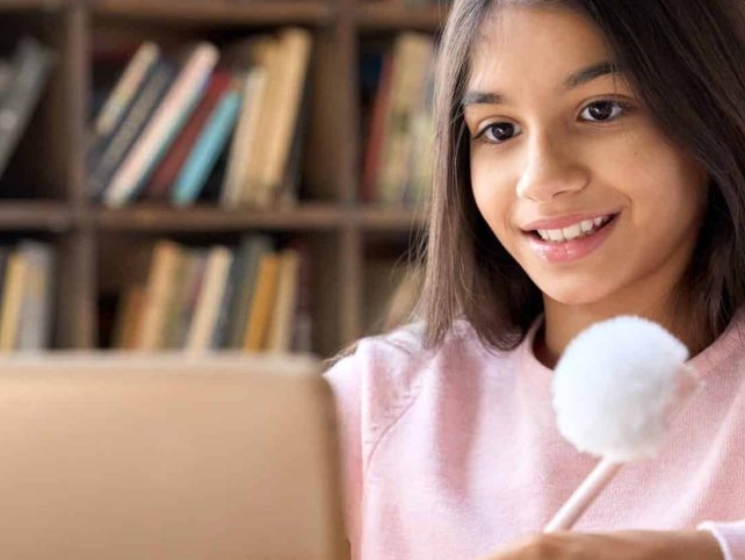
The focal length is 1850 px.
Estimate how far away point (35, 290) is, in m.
2.96
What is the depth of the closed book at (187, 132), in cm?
305.9
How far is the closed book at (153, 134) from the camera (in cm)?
302.7
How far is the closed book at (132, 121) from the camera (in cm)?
300.4
